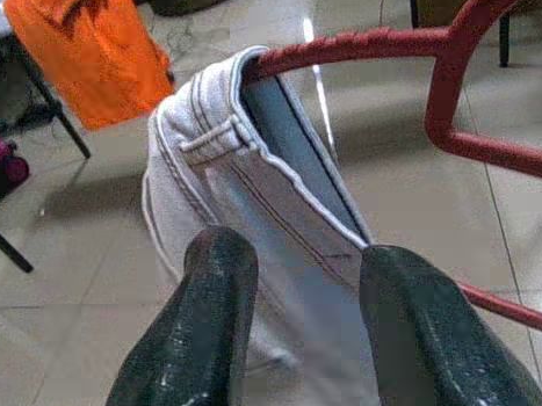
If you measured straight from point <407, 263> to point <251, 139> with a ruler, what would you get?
13.5 cm
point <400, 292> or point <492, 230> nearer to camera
Point <400, 292>
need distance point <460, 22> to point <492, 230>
101.3 cm
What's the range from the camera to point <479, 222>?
110.9 cm
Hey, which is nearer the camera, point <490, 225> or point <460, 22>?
Point <460, 22>
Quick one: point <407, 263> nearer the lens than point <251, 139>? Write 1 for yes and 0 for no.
1
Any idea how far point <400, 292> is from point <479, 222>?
113.6 cm
